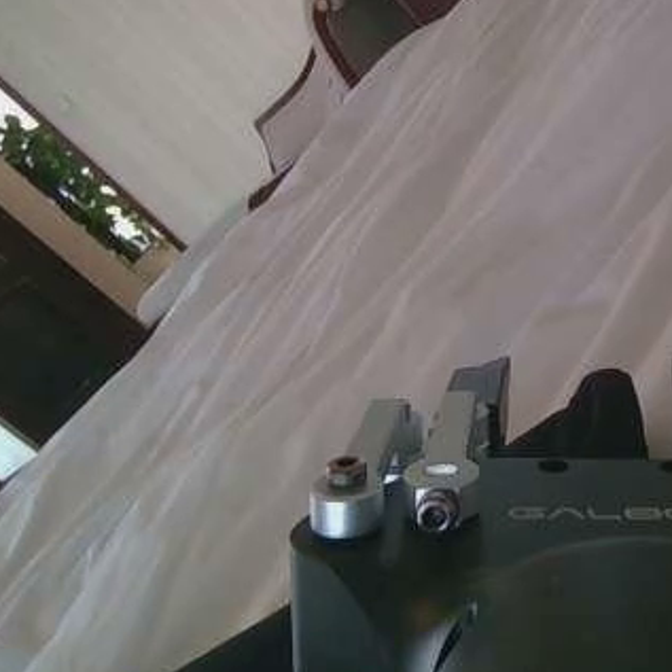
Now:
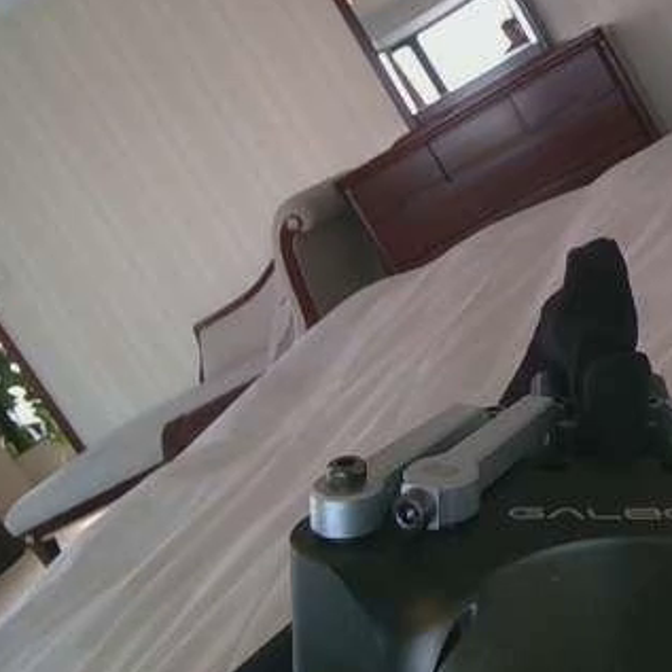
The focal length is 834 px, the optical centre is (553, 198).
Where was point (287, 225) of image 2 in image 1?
[317, 7]
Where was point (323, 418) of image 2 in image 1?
[380, 136]
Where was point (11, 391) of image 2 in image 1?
[108, 210]
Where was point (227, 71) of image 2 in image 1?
out of view
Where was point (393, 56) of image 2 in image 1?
out of view
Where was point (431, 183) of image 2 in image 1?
out of view
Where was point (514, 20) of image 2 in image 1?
out of view
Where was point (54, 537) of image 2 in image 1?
hidden
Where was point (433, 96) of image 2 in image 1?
out of view
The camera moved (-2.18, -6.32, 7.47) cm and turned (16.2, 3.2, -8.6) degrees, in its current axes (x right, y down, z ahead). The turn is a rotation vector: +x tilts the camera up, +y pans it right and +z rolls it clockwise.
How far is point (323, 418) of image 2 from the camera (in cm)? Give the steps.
Same point in image 1: (380, 136)
Lens distortion: small
Without the rotation = (380, 136) rotated by (-16.2, -3.2, 8.6) degrees = (321, 344)
Parallax in y = 344 - 418 = -74 px
Pixels from centre = 344 - 198 = 146 px
Depth = (focal length * move down - pixels from centre * move ahead) / parallax = (834 * (-6.32) - 146 * 7.47) / (-74) = (-5270.88 - 1090.62) / (-74) = -6361.5 / (-74) = 86.0 cm
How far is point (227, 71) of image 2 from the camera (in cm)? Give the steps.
Same point in image 1: out of view, so can't triangulate
Depth ≈ 361.2 cm
